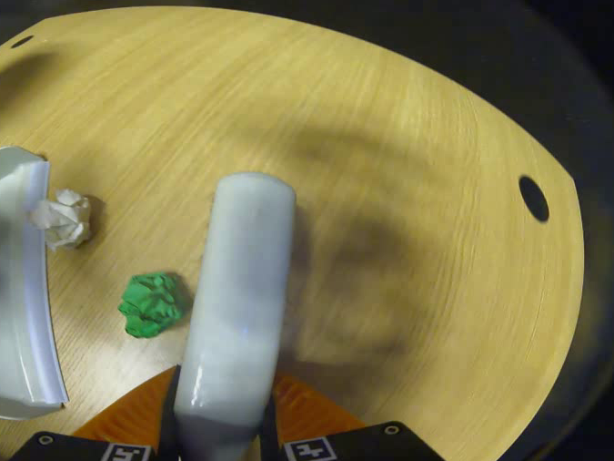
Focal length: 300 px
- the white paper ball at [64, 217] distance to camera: 12 centimeters
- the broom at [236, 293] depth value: 10 centimeters
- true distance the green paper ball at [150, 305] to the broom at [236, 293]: 5 centimeters
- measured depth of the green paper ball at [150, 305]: 12 centimeters
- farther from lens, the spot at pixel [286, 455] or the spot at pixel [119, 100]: The spot at pixel [119, 100]
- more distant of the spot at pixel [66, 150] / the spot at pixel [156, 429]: The spot at pixel [66, 150]
